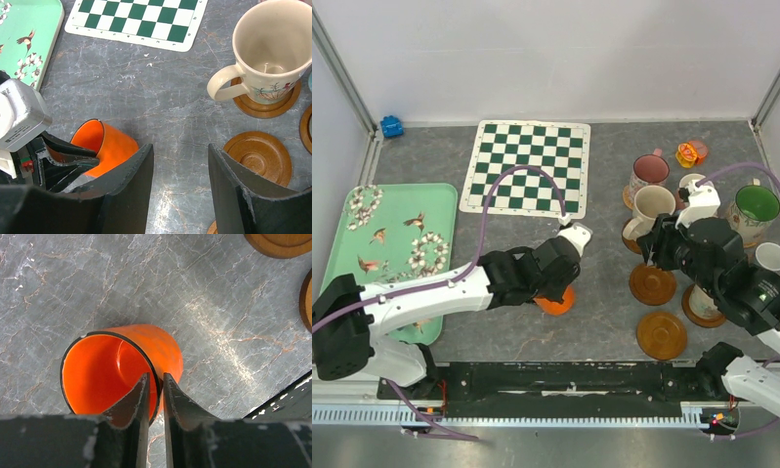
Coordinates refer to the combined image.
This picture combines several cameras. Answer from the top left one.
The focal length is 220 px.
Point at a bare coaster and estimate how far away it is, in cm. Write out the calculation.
Location: (259, 158)
Endpoints: (234, 136), (291, 171)
Apparent size = sqrt((291 - 234)^2 + (171 - 136)^2) = 67 px
Actual size: about 9.8 cm
Distance = focal length * actual size / apparent size = 220 * 9.8 / 67 = 32.2 cm
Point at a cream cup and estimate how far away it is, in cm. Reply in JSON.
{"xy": [273, 45], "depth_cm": 31.2}
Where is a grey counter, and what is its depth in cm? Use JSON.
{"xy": [172, 102], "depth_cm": 41.2}
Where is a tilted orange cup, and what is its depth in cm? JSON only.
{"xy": [105, 145], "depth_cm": 31.4}
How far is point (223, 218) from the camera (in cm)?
9.5
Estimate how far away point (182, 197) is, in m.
0.37
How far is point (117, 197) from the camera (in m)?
0.07
